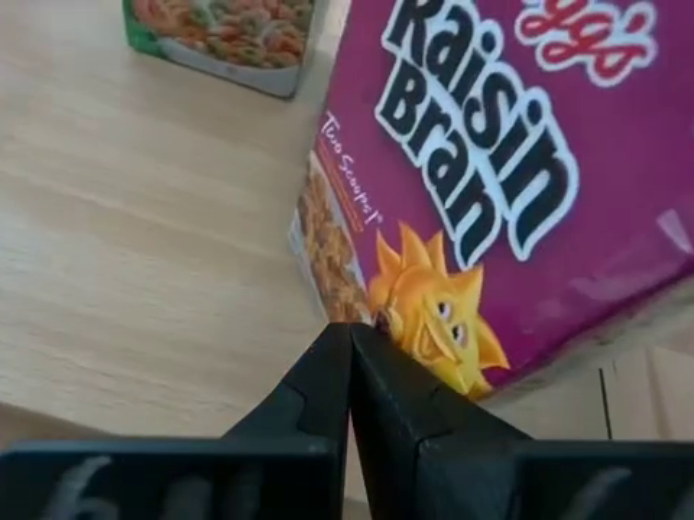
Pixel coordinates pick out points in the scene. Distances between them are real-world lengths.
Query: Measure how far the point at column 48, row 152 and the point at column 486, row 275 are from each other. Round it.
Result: around 15 cm
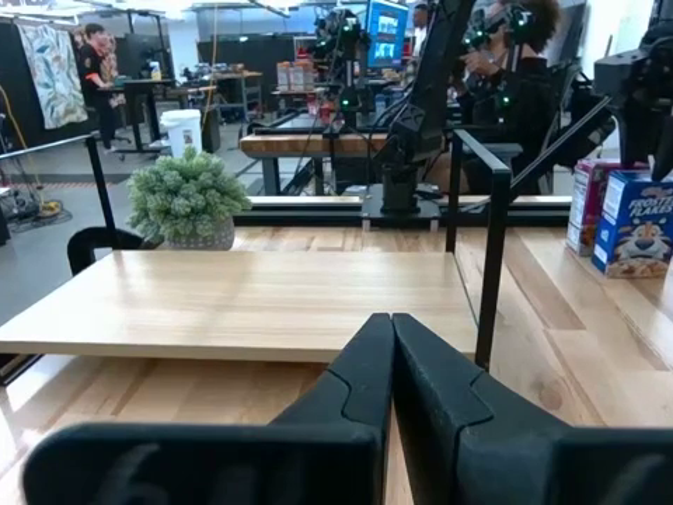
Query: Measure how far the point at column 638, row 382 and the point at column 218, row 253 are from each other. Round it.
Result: around 43 cm
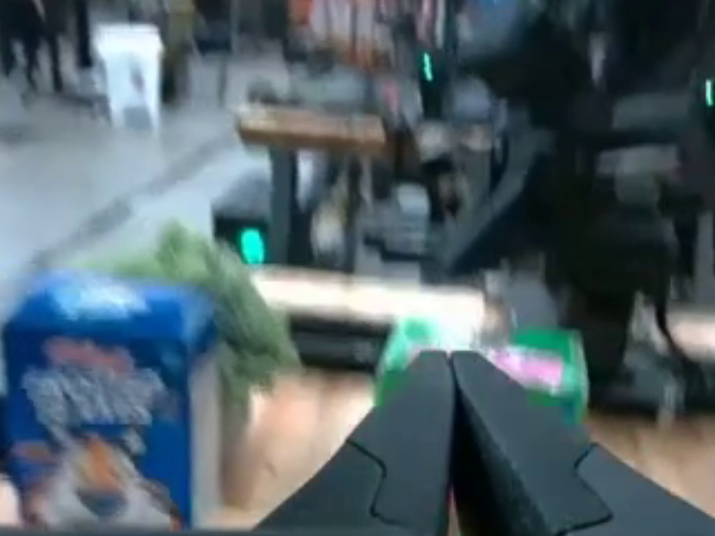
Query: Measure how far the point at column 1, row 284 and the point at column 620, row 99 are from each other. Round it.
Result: around 268 cm
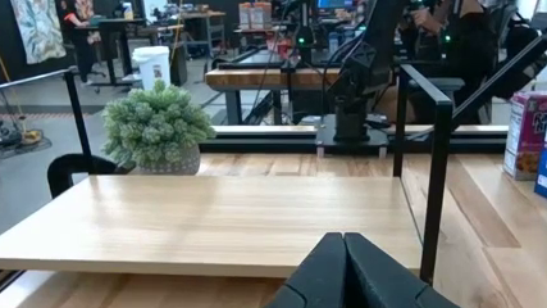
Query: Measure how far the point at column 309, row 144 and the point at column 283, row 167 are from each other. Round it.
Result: around 9 cm
